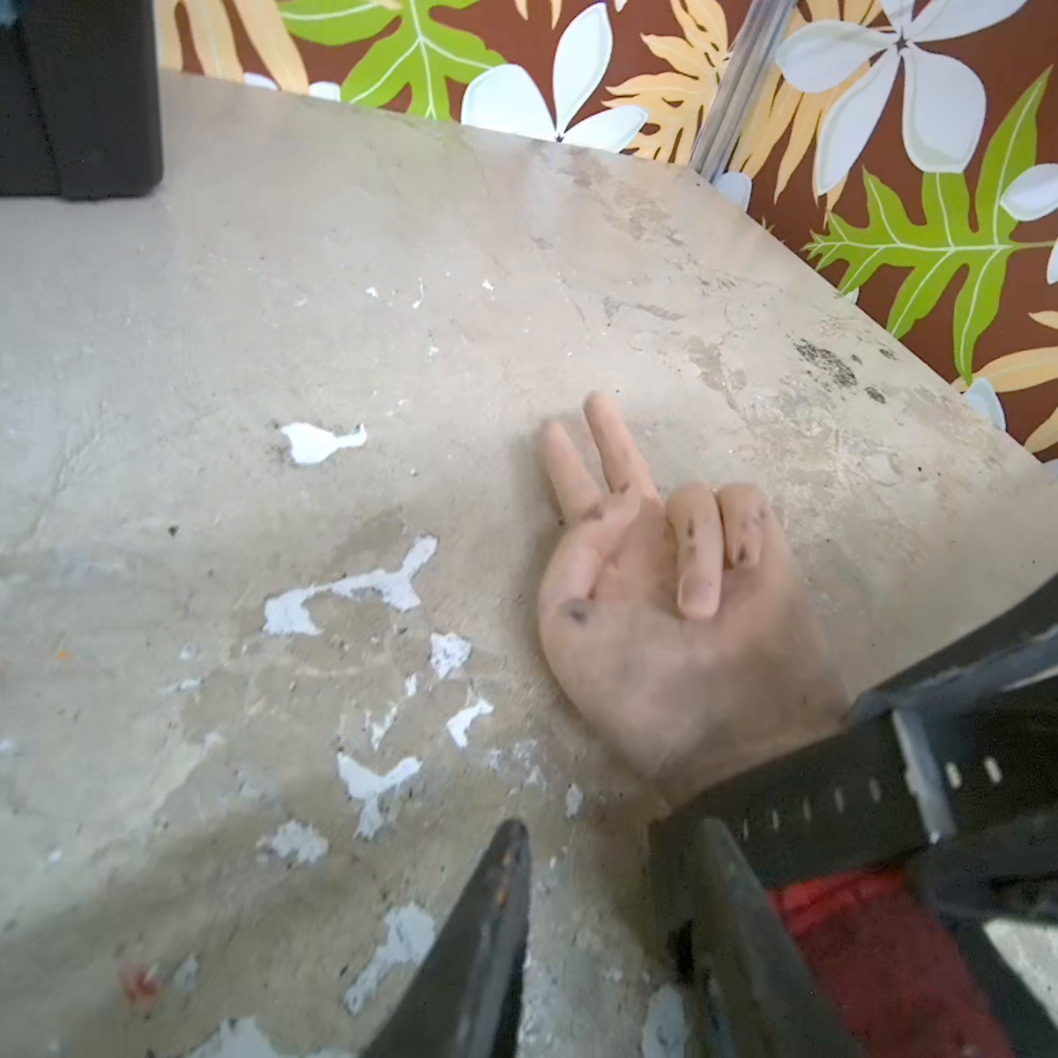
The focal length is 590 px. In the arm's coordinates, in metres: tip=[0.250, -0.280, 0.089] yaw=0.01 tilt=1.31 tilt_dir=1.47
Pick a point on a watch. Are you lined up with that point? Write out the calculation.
Watch: at (810, 811)
Going straight down, the gripper lands at: (500, 976)
Error right in the picture ≈ 0.037 m
Error up in the picture ≈ 0.011 m
Picture right, in the arm's axes = (cos(yaw), sin(yaw)) = (cos(0.01), sin(0.01)) = (1.000, 0.010)
Picture up, in the arm's axes = (-sin(yaw), cos(yaw)) = (-0.010, 1.000)
Move = error right · picture right + error up · picture up = 0.037 · (1.000, 0.010) + 0.011 · (-0.010, 1.000) = (0.037, 0.011) m
Target = tip + move = (0.250, -0.280) + (0.037, 0.011) = (0.287, -0.269) m
Length of the move = √(0.037² + 0.011²) = 0.039 m
Lined up (within 0.02 m)? 0.039 ≥ 0.02, so no
